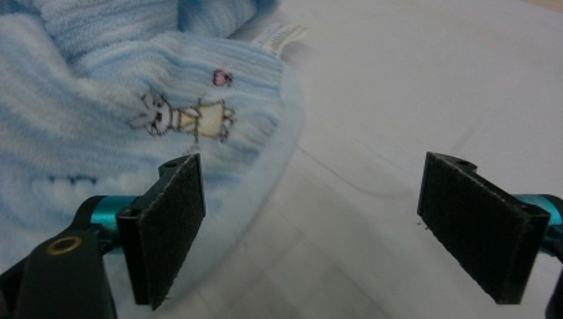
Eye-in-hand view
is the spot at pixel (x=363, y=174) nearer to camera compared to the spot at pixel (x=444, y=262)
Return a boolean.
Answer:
False
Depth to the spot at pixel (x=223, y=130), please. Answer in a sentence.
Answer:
The camera is 13.7 centimetres from the spot at pixel (x=223, y=130).
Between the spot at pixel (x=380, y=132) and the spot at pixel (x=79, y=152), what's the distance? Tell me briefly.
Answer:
Straight line: 14.4 centimetres.
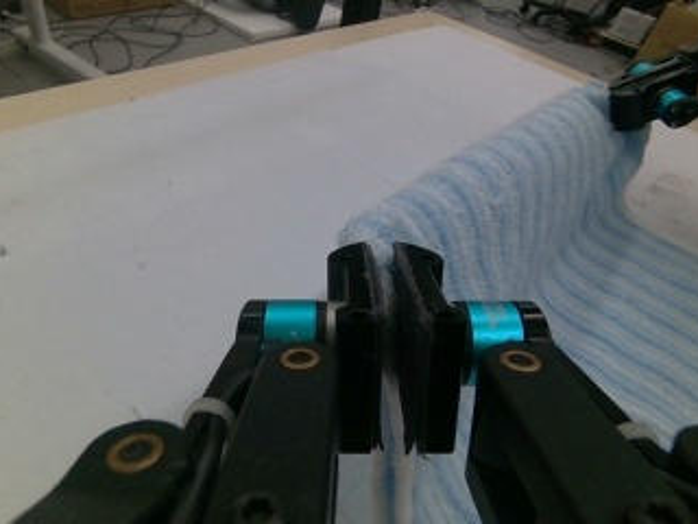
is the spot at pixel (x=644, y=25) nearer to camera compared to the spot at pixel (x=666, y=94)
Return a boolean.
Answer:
False
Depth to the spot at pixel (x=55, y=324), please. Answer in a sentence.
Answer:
The camera is 17.7 centimetres from the spot at pixel (x=55, y=324).
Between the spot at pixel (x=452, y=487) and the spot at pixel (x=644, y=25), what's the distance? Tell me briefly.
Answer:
Straight line: 340.2 centimetres.
